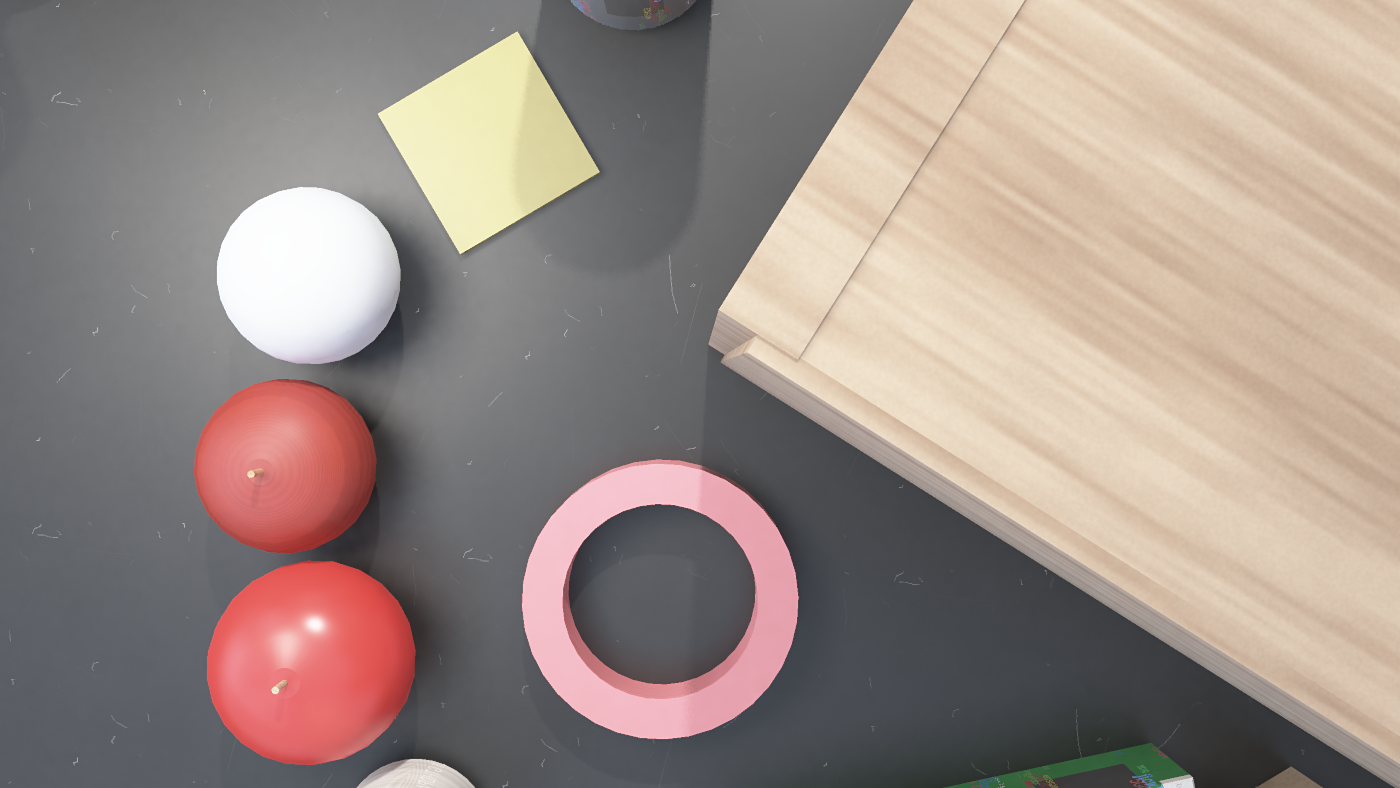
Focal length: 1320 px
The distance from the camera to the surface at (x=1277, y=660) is 9 in.
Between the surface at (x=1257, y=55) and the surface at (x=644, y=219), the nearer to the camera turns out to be the surface at (x=1257, y=55).
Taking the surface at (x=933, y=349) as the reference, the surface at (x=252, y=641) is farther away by 10 in.
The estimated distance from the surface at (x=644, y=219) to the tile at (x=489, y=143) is 3 in.
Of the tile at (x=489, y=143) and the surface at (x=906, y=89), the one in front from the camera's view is the surface at (x=906, y=89).
